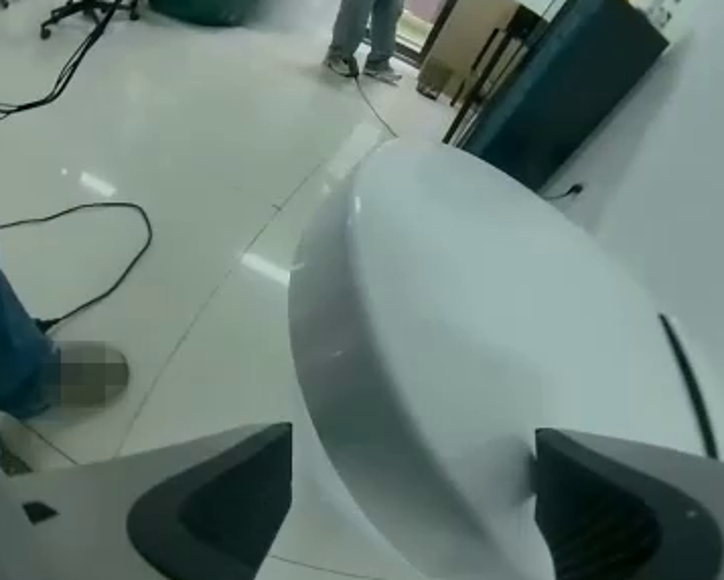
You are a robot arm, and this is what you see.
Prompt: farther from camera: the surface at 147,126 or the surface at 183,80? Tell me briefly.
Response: The surface at 183,80, by depth.

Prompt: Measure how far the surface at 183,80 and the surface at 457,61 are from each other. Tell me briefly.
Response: 196.0 centimeters or so.

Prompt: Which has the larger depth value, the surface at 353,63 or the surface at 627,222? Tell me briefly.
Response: The surface at 353,63, it's more distant.

